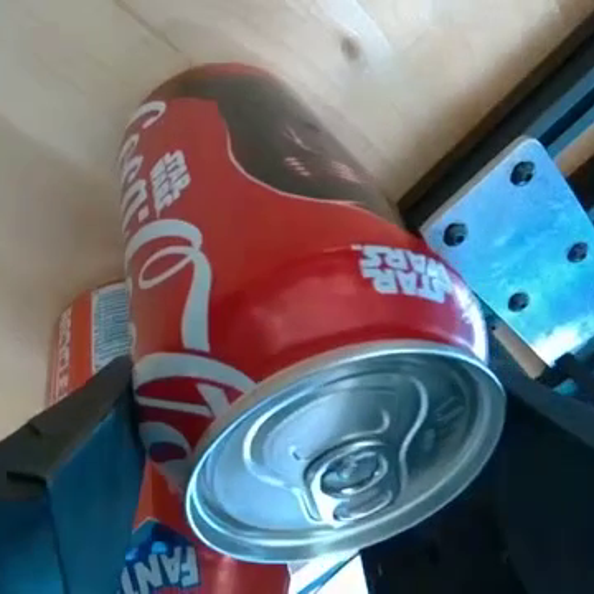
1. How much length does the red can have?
I make the red can about 12.3 cm.
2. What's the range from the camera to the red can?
Somewhere near 7.8 cm.
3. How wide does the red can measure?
I'd put it at 5.2 cm.
